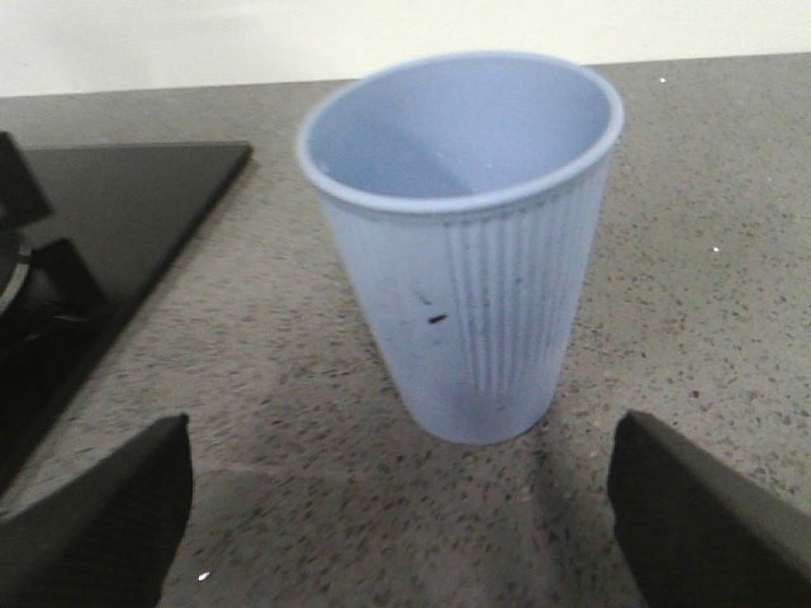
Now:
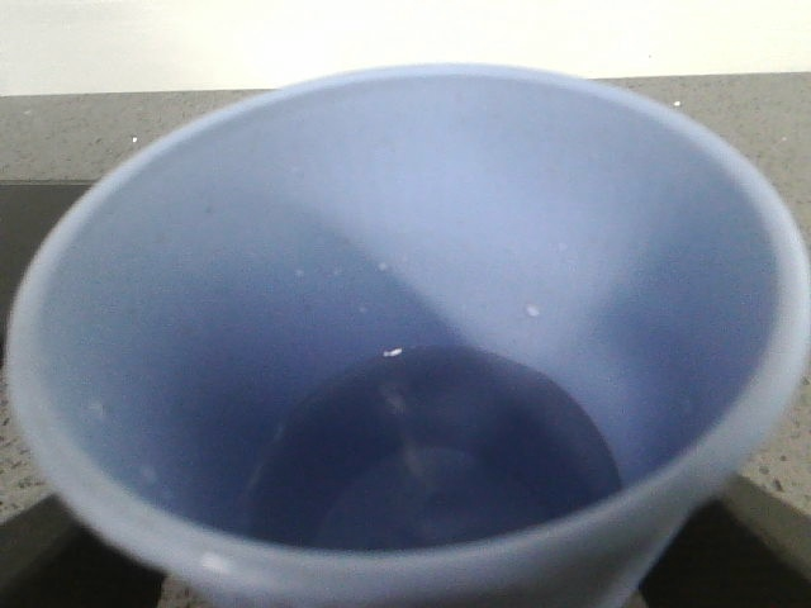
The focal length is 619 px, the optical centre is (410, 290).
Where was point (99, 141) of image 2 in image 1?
[226, 118]
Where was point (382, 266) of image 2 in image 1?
[425, 154]
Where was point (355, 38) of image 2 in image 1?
[414, 37]
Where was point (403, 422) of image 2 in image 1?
hidden
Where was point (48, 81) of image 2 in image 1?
[184, 76]
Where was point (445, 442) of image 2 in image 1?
hidden
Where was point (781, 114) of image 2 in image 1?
[742, 86]
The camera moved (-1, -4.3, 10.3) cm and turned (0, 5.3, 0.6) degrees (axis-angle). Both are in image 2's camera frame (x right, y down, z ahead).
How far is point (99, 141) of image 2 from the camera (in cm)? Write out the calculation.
Same point in image 1: (226, 118)
Lens distortion: small
Without the rotation = (226, 118) rotated by (0, -5.3, -0.6) degrees = (160, 115)
Parallax in x = 160 - 99 = 61 px
Pixels from centre = 160 - 410 = -250 px
Depth = (focal length · move right - pixels from centre · move ahead) / parallax = (619 · (-1) - (-250) · 10.3) / 61 = (-619 - (-2575)) / 61 = 1956 / 61 = 32.1 cm
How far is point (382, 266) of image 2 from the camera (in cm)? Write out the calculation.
Same point in image 1: (425, 154)
Lens distortion: small
Without the rotation = (425, 154) rotated by (0, -5.3, -0.6) degrees = (366, 154)
Parallax in y = 154 - 266 = -112 px
Pixels from centre = 154 - 290 = -136 px
Depth = (focal length · move down - pixels from centre · move ahead) / parallax = (619 · (-4.3) - (-136) · 10.3) / (-112) = (-2661.7 - (-1400.8)) / (-112) = -1260.9 / (-112) = 11.3 cm
